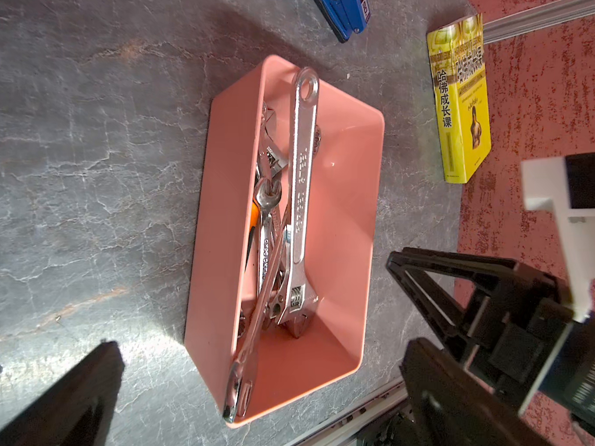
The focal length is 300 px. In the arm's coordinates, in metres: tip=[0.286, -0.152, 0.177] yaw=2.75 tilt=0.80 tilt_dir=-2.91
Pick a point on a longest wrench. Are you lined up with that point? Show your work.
Longest wrench: pixel (294, 303)
Going straight down, the gripper lands at: (122, 251)
Gap right in the picture ≈ 0.148 m
Gap up in the picture ≈ -0.064 m
Picture right, in the arm's axes = (cos(yaw), sin(yaw)) = (cos(2.75), sin(2.75)) = (-0.924, 0.382)
Picture up, in the arm's axes = (-sin(yaw), cos(yaw)) = (-0.382, -0.924)
Move = gap right * picture right + gap up * picture up = 0.148 * (-0.924, 0.382) + (-0.064) * (-0.382, -0.924) = (-0.112, 0.116) m
Goal = tip + move = (0.286, -0.152) + (-0.112, 0.116) = (0.174, -0.036) m
Length of the move = sqrt((-0.112)^2 + 0.116^2) = 0.161 m
Lined up (within 0.02 m)? 0.161 >= 0.02, so no
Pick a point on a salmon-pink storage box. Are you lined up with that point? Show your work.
Salmon-pink storage box: pixel (299, 365)
Going straight down, the gripper lands at: (122, 251)
Gap right in the picture ≈ 0.132 m
Gap up in the picture ≈ -0.107 m
Picture right, in the arm's axes = (cos(yaw), sin(yaw)) = (cos(2.75), sin(2.75)) = (-0.924, 0.382)
Picture up, in the arm's axes = (-sin(yaw), cos(yaw)) = (-0.382, -0.924)
Move = gap right * picture right + gap up * picture up = 0.132 * (-0.924, 0.382) + (-0.107) * (-0.382, -0.924) = (-0.081, 0.149) m
Goal = tip + move = (0.286, -0.152) + (-0.081, 0.149) = (0.205, -0.003) m
Length of the move = sqrt((-0.081)^2 + 0.149^2) = 0.170 m
Lined up (within 0.02 m)? 0.170 >= 0.02, so no
